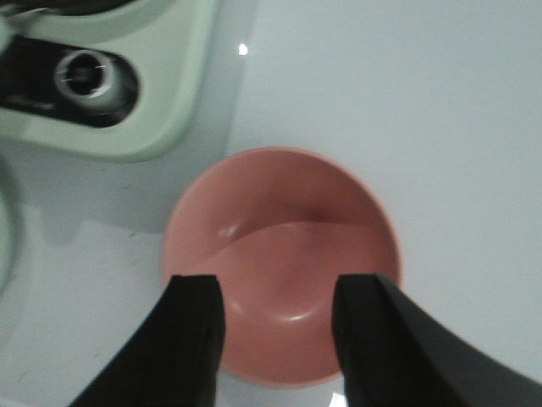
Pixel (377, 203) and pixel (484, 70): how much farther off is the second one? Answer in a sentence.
From the camera, pixel (484, 70) is more distant than pixel (377, 203) by 69 mm.

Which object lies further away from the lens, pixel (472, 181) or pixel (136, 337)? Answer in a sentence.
In terms of distance to the camera, between pixel (472, 181) and pixel (136, 337) the larger belongs to pixel (472, 181).

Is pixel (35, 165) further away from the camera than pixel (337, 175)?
Yes.

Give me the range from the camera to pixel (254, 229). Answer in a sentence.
Looking through the camera, pixel (254, 229) is about 284 mm away.

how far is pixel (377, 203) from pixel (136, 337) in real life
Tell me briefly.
Straight-line distance, pixel (136, 337) to pixel (377, 203): 181 mm.

